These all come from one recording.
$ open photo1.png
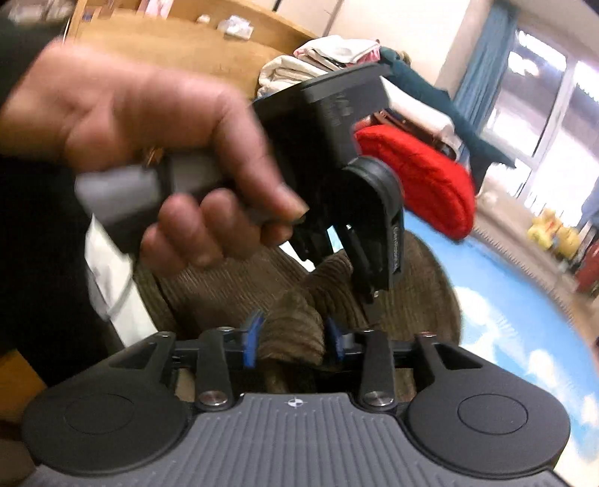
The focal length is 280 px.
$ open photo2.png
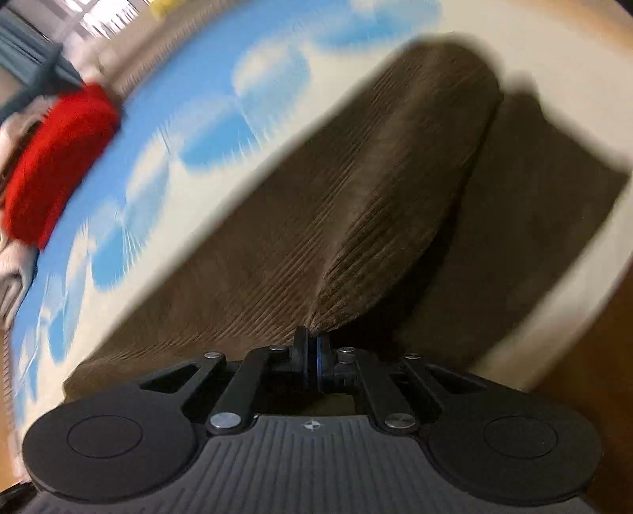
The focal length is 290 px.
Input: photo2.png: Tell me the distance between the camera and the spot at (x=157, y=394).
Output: About 0.062 m.
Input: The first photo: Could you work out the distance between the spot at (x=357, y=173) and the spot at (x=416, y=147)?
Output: About 1.003 m.
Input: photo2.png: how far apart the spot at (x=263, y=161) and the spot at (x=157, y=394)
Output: About 0.334 m.
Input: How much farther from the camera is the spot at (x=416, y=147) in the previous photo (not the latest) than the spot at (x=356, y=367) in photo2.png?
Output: 0.872 m.
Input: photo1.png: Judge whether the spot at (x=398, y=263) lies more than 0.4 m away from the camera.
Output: No.
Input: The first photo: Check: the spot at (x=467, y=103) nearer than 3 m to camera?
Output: Yes.
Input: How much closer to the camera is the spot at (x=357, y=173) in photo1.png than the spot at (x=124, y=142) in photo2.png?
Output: 0.530 m.
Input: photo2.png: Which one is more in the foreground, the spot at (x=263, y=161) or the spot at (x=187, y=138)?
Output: The spot at (x=263, y=161).
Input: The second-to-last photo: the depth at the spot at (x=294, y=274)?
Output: About 0.388 m.
